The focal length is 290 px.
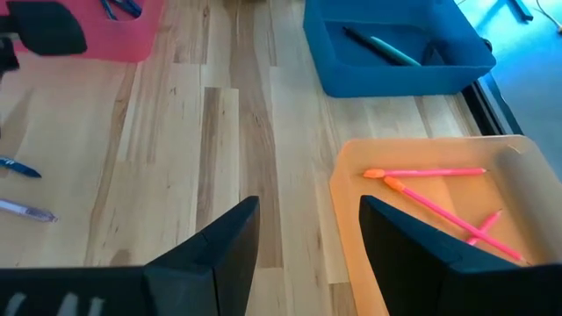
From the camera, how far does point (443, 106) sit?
44.5cm

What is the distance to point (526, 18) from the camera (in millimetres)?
2531

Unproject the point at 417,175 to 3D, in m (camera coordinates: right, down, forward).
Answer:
(0.169, 0.021, 0.367)

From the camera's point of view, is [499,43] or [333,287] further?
[499,43]

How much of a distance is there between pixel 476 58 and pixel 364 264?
365mm

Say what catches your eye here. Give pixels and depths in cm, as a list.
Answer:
- orange bin (373, 265): 9.3 cm

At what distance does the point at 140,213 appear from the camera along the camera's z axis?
0.931 feet

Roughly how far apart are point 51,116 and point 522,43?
10.299ft

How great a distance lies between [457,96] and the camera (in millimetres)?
463

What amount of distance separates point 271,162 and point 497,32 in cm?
287.4

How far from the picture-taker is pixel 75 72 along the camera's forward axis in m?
0.349

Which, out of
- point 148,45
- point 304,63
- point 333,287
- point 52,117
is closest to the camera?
point 333,287

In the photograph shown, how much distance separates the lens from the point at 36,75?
33.7 cm

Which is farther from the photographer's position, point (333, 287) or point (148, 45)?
point (148, 45)

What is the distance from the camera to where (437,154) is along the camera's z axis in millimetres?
348

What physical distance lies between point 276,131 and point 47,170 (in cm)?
24.7

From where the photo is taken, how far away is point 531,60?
7.337ft

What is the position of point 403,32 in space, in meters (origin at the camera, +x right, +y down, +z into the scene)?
(0.214, -0.232, 0.518)
